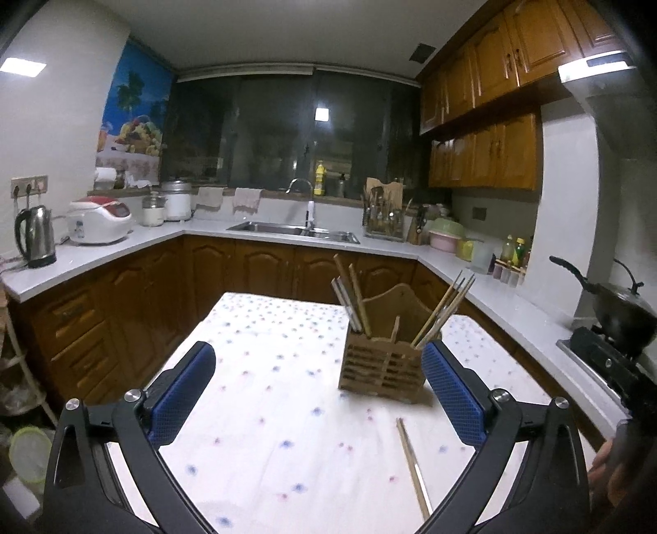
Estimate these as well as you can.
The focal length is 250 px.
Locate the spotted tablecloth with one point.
(267, 411)
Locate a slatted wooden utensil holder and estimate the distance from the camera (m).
(384, 370), 0.37 meters
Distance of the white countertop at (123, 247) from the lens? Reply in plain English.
0.89 meters, roughly.
